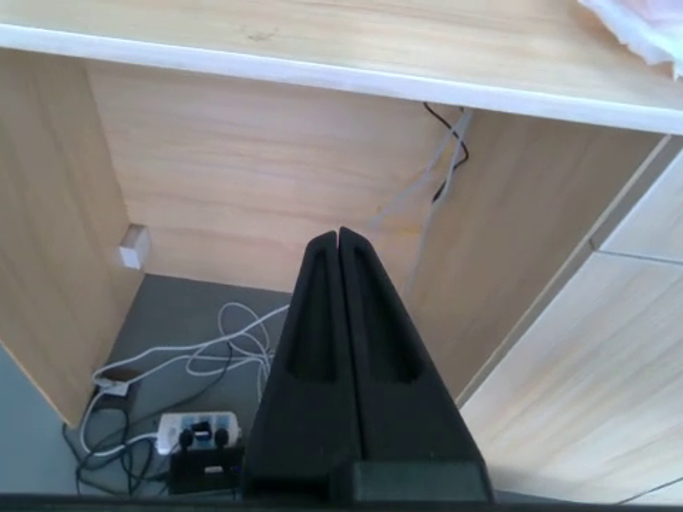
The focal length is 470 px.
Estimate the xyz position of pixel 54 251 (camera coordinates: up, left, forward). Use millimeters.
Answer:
(9, 542, 850)

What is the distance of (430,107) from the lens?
2.882 ft

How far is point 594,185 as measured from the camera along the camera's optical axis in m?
0.483

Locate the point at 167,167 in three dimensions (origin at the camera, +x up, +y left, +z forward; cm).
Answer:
(20.0, 39.1, 103.4)

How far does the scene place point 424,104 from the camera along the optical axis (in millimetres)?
888

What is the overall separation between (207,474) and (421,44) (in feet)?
3.091

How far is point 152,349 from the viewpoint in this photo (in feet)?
3.852

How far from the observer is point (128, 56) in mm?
351

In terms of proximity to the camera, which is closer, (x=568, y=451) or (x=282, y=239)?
(x=568, y=451)

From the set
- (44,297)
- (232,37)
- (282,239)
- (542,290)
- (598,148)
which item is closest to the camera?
(232,37)

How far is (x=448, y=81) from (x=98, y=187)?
2.852 feet

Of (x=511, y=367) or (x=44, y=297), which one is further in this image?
(x=44, y=297)

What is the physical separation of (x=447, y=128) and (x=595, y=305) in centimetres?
49.6

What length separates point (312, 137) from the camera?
961 mm

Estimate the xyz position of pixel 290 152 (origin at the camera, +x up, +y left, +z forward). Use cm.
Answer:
(21.7, 10.6, 99.1)

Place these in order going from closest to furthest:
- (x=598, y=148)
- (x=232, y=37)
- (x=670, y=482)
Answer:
1. (x=232, y=37)
2. (x=598, y=148)
3. (x=670, y=482)

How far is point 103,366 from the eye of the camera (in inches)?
44.22

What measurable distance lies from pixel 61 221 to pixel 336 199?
0.568 meters

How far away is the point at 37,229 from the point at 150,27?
59.7 cm

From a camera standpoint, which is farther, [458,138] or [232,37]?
[458,138]

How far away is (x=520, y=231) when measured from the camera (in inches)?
24.88

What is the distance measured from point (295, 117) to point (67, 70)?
424mm

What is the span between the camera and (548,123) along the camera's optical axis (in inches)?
23.34
